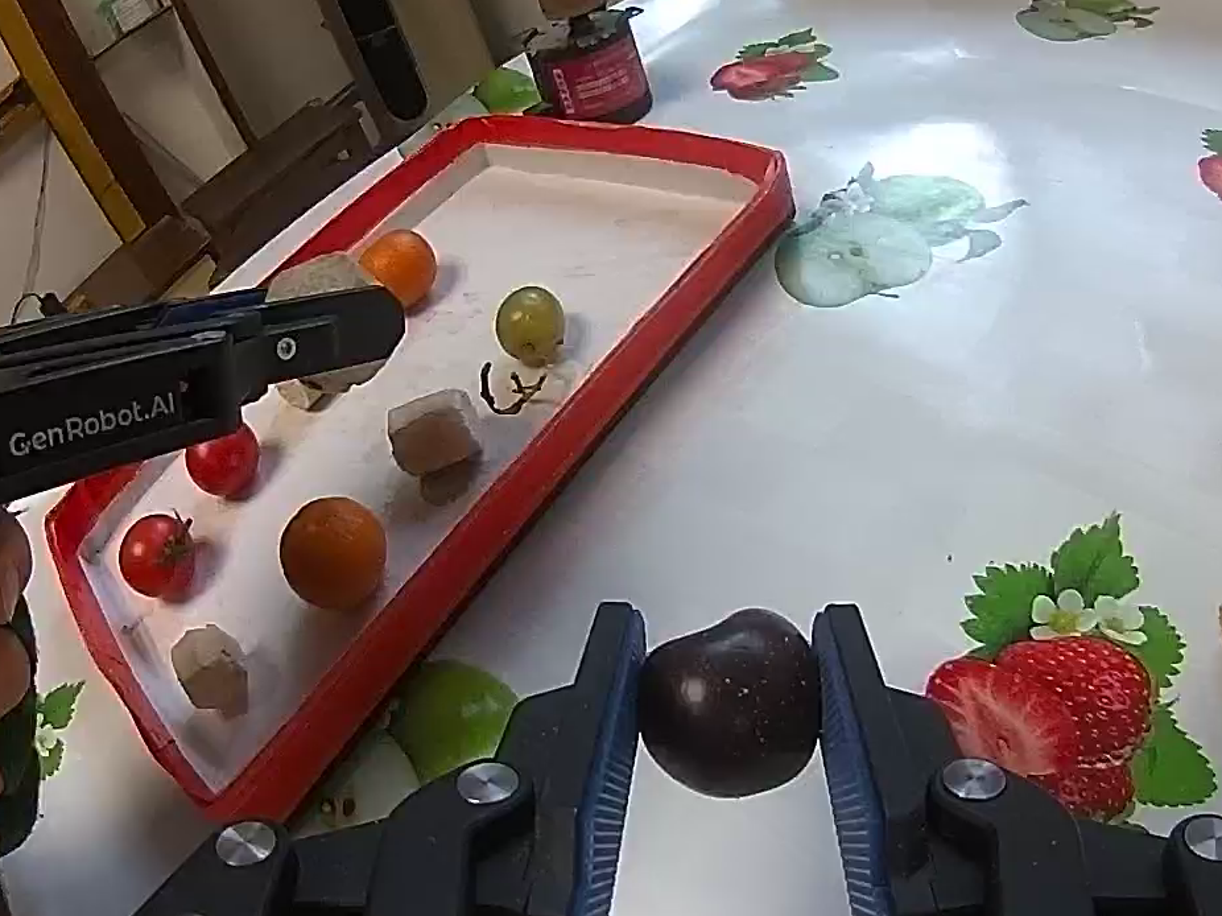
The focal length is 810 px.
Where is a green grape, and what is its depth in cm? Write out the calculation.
Location: (528, 324)
Edge pixels: (529, 285), (529, 366)
Apparent size = 366 − 285 = 81 px
Real size ≈ 2.9 cm
Distance from the camera = focal length × real size ÷ apparent size = 810 × 2.9 ÷ 81 = 29.0 cm
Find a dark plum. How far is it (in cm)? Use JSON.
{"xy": [726, 705], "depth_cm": 10.8}
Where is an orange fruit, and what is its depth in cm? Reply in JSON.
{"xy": [330, 549], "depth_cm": 22.0}
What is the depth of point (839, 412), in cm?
24.9
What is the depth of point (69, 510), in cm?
26.8
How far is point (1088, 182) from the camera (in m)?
0.30
